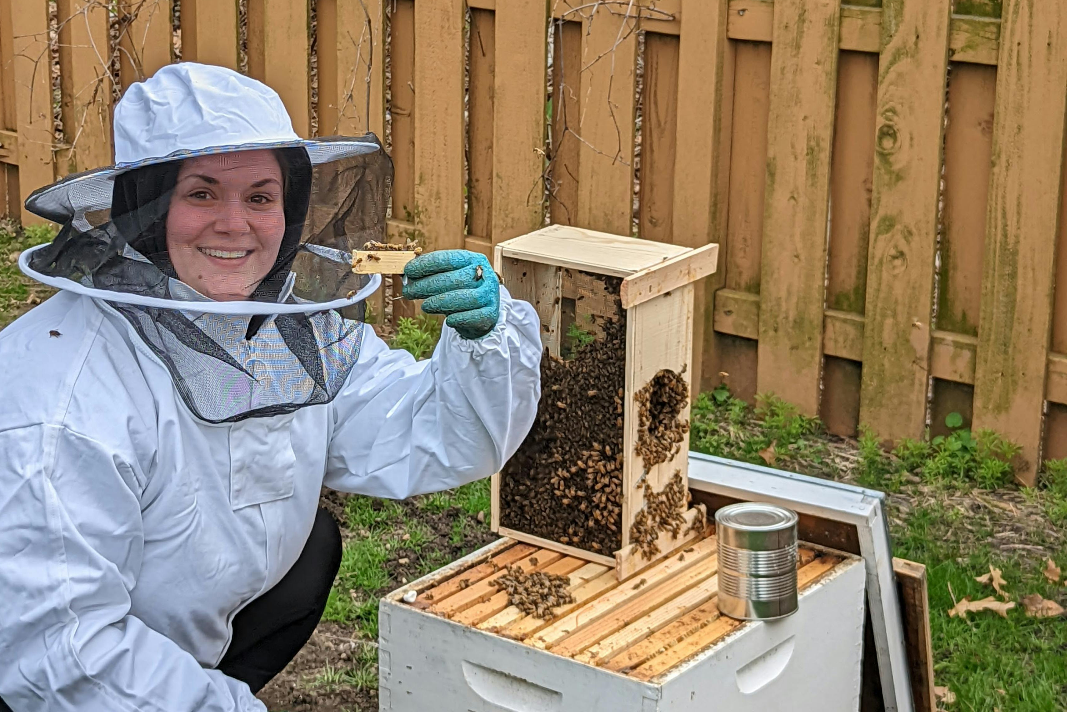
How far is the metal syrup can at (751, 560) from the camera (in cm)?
270.3
